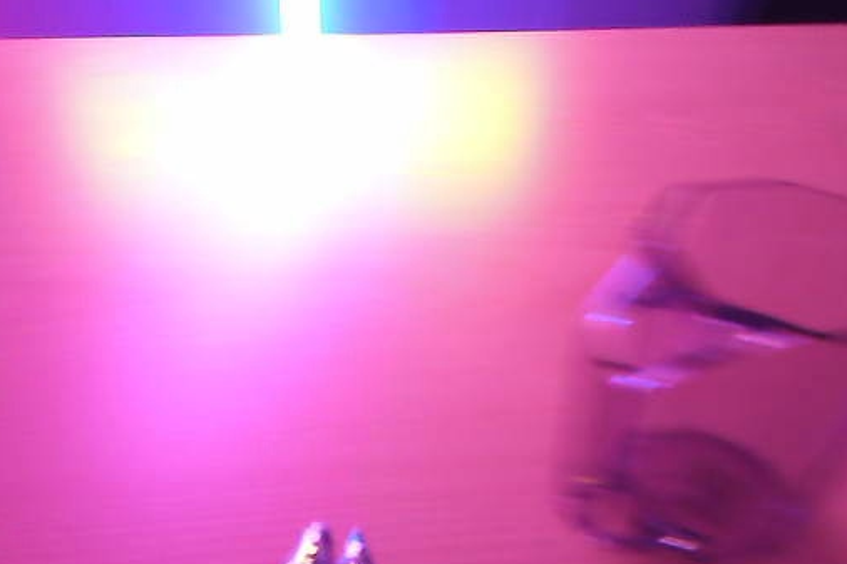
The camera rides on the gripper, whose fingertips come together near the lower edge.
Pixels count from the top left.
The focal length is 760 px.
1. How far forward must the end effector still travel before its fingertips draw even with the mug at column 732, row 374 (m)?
Estimated 0.086 metres.
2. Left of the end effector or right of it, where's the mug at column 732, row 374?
Hmm, right.
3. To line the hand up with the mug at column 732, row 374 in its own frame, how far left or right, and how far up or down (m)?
It's 0.087 metres right and 0.037 metres down.
